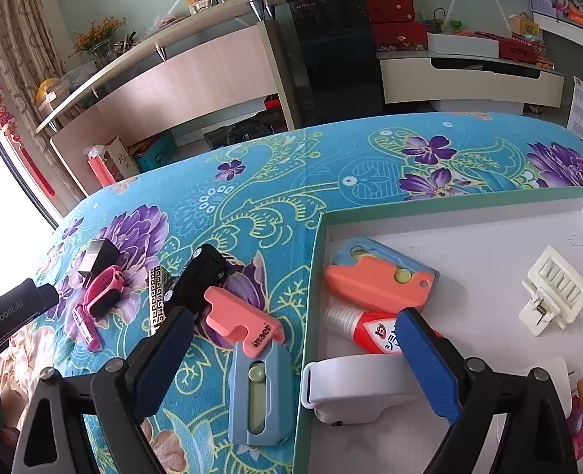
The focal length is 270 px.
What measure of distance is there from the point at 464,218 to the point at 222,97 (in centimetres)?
141.3

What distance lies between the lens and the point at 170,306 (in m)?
0.181

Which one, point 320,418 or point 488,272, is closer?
point 320,418

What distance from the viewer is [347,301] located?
16.5 cm

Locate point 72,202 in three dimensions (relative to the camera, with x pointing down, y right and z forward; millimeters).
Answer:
(-204, -1306, 1165)

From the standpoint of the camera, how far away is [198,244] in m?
0.258

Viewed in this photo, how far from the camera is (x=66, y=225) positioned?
1.341 ft

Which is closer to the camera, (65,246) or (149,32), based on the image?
(65,246)

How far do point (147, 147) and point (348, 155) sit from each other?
1513mm

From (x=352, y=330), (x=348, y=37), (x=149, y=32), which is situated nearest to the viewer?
(x=352, y=330)

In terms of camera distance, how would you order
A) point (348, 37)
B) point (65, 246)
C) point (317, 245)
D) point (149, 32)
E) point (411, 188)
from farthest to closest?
point (149, 32), point (348, 37), point (65, 246), point (411, 188), point (317, 245)

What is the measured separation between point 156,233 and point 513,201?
0.377 meters

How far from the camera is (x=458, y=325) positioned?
0.455ft

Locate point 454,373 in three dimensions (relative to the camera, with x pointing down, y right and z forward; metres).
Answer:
(0.042, 0.050, 0.062)

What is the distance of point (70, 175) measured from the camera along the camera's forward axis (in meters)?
1.088

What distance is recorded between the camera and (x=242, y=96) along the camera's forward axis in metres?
1.269

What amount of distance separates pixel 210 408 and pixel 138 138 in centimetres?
175.0

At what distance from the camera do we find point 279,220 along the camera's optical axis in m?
0.251

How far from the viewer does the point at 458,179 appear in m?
0.225

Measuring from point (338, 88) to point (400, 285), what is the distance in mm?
1158

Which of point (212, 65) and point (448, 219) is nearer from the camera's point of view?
point (448, 219)

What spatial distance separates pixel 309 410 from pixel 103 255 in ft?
0.965

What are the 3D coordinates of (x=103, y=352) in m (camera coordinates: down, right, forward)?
(0.112, -0.183, 0.191)
